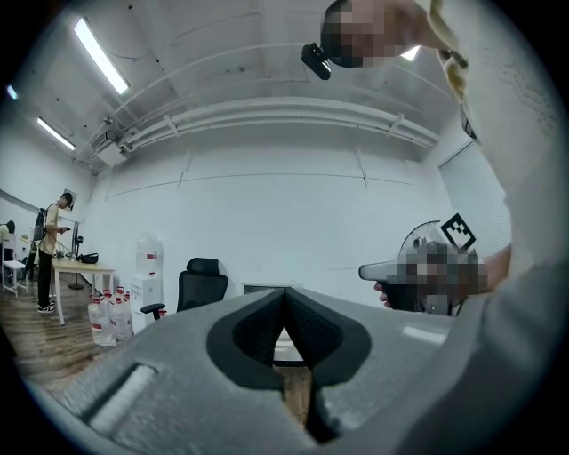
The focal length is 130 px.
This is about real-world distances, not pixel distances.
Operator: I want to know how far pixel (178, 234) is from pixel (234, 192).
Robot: Approx. 2.9 ft
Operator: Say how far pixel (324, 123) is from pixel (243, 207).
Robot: Approx. 4.7 ft
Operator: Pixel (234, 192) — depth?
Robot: Approx. 4.9 ft
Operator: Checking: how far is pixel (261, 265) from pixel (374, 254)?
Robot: Approx. 4.0 ft
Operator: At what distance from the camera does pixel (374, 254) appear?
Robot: Approx. 4.2 ft
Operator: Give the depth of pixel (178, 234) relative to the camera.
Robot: Approx. 4.6 ft
